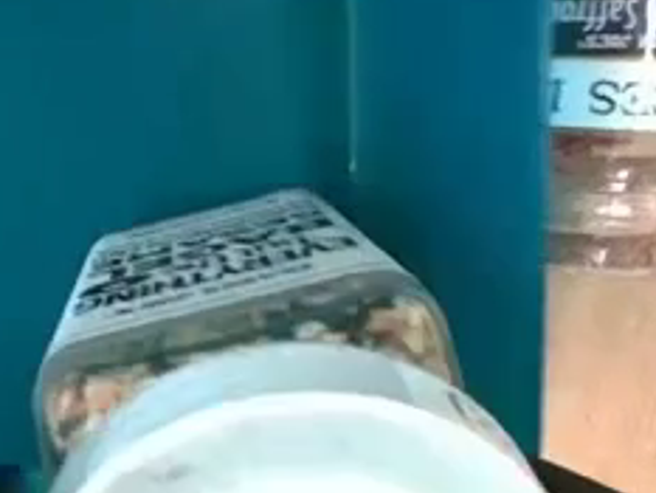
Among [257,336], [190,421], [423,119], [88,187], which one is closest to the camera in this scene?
[190,421]

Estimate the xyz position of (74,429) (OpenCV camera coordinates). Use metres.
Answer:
(-0.027, 0.019, 0.093)

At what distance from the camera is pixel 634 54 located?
134 millimetres

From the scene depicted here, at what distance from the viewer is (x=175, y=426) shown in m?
0.07

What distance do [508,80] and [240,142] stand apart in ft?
0.21

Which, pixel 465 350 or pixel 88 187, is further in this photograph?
pixel 88 187

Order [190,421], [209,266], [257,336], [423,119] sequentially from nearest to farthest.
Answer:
[190,421] → [257,336] → [209,266] → [423,119]

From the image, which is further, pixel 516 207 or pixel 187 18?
pixel 187 18

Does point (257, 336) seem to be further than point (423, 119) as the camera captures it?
No

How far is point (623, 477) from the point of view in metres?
0.19

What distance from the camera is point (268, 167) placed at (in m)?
0.17

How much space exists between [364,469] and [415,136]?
0.283ft

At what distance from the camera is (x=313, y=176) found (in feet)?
0.55

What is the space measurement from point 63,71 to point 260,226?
5.2 centimetres

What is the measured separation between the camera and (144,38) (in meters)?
0.16

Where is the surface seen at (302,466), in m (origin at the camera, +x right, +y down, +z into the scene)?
(-0.002, 0.016, 0.065)

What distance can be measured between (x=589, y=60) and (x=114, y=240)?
3.05 inches

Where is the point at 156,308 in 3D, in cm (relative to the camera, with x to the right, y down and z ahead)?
(-2.0, 0.7, 10.4)

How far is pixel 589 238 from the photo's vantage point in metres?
0.14

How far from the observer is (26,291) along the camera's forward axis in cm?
16.4

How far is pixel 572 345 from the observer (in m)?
0.18

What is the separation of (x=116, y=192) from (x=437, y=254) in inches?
2.41

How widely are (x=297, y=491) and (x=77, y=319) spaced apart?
0.05m
